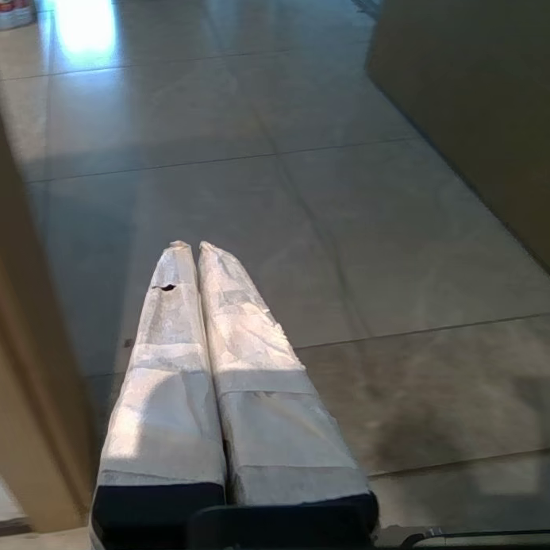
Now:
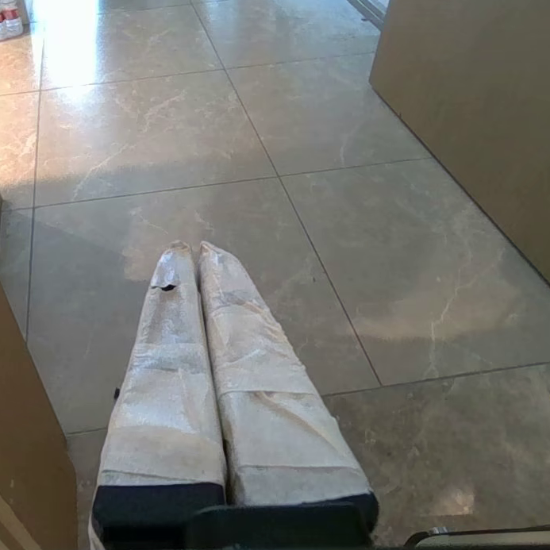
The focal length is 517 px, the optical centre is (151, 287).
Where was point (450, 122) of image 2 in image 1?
[439, 103]
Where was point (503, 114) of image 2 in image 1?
[487, 93]
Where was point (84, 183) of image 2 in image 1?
[94, 159]
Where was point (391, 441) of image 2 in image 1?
[380, 384]
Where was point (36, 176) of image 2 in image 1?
[48, 152]
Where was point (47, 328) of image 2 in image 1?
[61, 287]
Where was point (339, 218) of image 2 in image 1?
[334, 191]
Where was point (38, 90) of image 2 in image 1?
[48, 75]
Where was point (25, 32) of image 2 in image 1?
[34, 20]
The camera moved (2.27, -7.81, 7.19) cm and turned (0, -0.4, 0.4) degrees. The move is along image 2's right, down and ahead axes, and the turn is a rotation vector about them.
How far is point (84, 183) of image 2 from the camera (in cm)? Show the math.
Same point in image 1: (94, 159)
Lens distortion: small
With the camera's turn undone = (94, 159) rotated by (0, 0.4, -0.4) degrees = (97, 159)
Parallax in y = 159 - 183 = -24 px
Pixels from centre = 159 - 287 = -128 px
Depth = (focal length * move down - pixels from centre * move ahead) / parallax = (517 * (-7.81) - (-128) * 7.19) / (-24) = (-4037.77 - (-920.32)) / (-24) = -3117.45 / (-24) = 129.9 cm
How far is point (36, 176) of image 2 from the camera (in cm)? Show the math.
Same point in image 1: (48, 152)
Lens distortion: small
With the camera's turn undone = (48, 152) rotated by (0, 0.4, -0.4) degrees = (51, 153)
Parallax in y = 153 - 176 = -23 px
Pixels from centre = 153 - 287 = -134 px
Depth = (focal length * move down - pixels from centre * move ahead) / parallax = (517 * (-7.81) - (-134) * 7.19) / (-23) = (-4037.77 - (-963.46)) / (-23) = -3074.31 / (-23) = 133.7 cm
